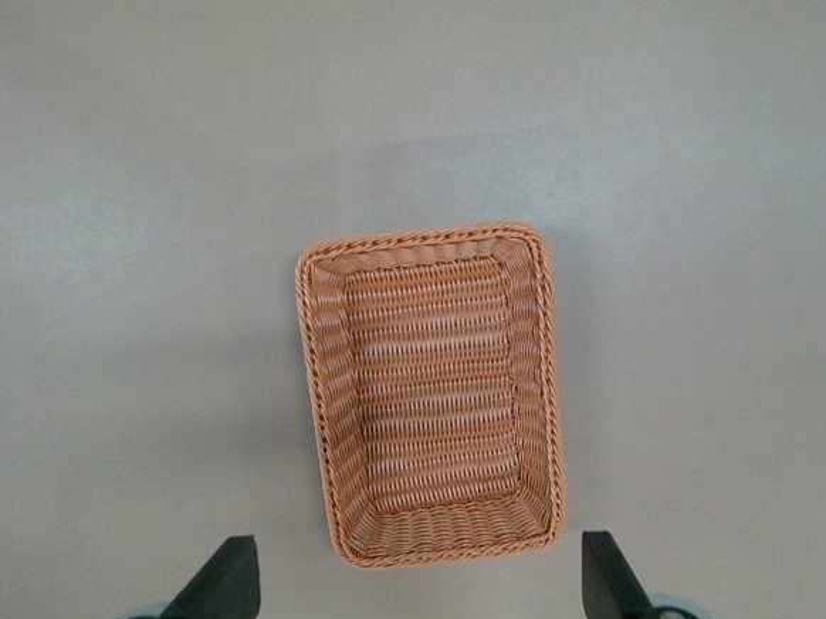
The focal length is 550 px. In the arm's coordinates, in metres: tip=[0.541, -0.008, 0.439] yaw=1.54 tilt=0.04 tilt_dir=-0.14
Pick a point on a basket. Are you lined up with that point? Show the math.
Basket: pixel (427, 325)
Where the gripper would land: (445, 336)
Gap right in the image ≈ -0.018 m
Gap up in the image ≈ 0.011 m
Image right, in the arm's axes = (cos(yaw), sin(yaw)) = (cos(1.54), sin(1.54)) = (0.031, 1.000)
Image up, in the arm's axes = (-sin(yaw), cos(yaw)) = (-1.000, 0.031)
Move = gap right · image right + gap up · image up = -0.018 · (0.031, 1.000) + 0.011 · (-1.000, 0.031) = (-0.012, -0.018) m
New position = tip + move = (0.541, -0.008) + (-0.012, -0.018) = (0.529, -0.026) m
Length of the move = √((-0.012)² + (-0.018)²) = 0.022 m
Lined up (within 0.02 m)? 0.022 ≥ 0.02, so no
